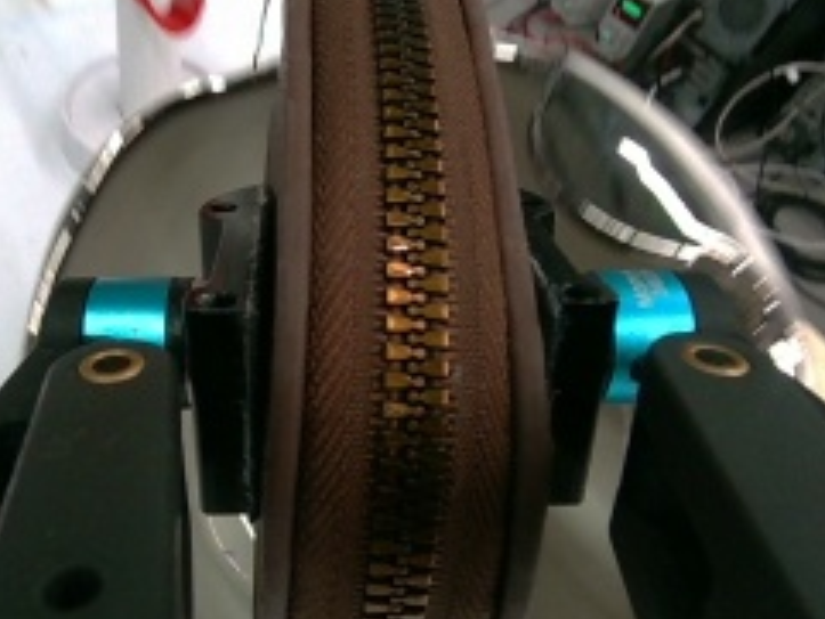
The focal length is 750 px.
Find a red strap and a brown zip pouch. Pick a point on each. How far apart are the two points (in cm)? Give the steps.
Red strap: at (176, 18), depth: about 18.8 cm
Brown zip pouch: at (405, 473), depth: about 7.7 cm
Difference across the image: about 9.8 cm
Depth difference = 18.8 - 7.7 = 11.1 cm
Straight-line distance = sqrt(difference across the image^2 + depth difference^2) = sqrt(9.8^2 + 11.1^2) = 14.8 cm
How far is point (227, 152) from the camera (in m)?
0.165
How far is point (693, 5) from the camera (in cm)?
126.8
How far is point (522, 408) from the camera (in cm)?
7.7
